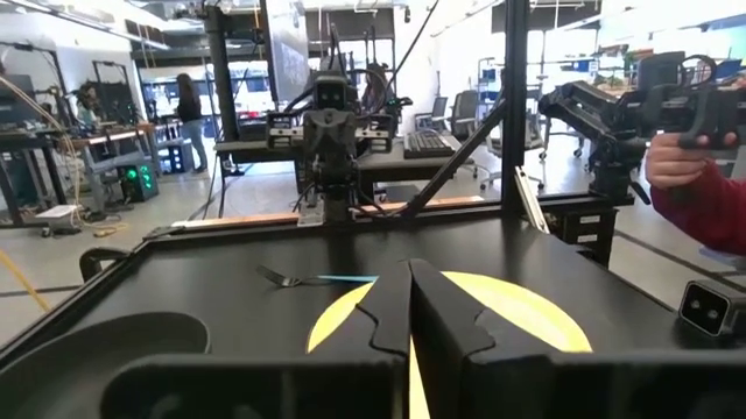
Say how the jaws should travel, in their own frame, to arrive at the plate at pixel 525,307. Right by 15.3 cm; down by 18.4 cm; forward by 25.7 cm.
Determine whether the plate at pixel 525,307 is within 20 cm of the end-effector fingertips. Nope.
